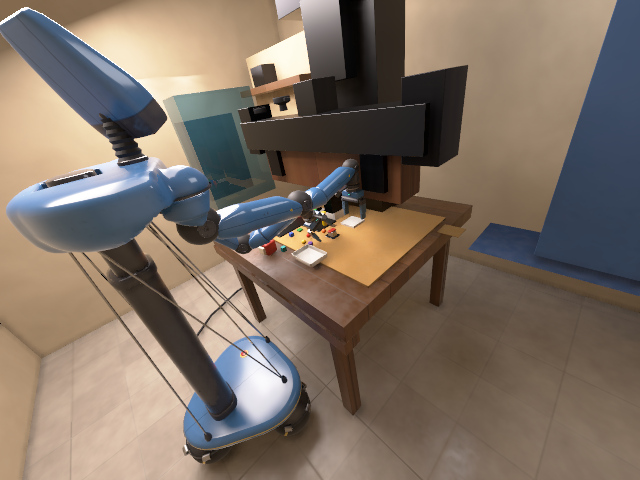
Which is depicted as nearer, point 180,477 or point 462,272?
point 180,477

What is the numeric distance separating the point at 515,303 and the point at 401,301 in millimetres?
756

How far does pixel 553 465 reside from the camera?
101.7 cm

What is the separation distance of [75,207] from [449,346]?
1.798 m

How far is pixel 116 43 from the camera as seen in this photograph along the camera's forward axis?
180.4 cm

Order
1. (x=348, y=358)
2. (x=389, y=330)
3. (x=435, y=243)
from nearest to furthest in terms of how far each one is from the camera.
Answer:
(x=348, y=358)
(x=435, y=243)
(x=389, y=330)

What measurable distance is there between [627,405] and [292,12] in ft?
8.102

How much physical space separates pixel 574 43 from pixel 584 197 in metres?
1.069

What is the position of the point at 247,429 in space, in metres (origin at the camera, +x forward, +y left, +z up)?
(1.072, 0.314, -0.822)

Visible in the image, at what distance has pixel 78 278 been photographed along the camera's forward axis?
6.626 ft

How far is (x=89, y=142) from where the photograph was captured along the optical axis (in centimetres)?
184.9

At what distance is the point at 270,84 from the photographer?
196.6 cm

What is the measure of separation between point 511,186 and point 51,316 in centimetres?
360.3

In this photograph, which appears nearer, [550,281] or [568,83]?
[568,83]

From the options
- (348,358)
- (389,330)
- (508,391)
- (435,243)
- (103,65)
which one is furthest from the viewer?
(389,330)

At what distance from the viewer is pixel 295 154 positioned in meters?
1.422

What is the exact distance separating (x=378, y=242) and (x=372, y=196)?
0.228 metres

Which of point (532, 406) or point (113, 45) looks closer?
point (532, 406)

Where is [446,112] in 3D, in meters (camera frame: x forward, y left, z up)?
(0.772, -0.395, 0.398)

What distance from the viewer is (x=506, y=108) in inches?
60.45

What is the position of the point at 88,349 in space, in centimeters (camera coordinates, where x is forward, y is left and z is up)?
(200.4, 187.6, -88.7)

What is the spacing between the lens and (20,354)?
1.803 metres

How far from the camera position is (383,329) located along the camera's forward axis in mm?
1713
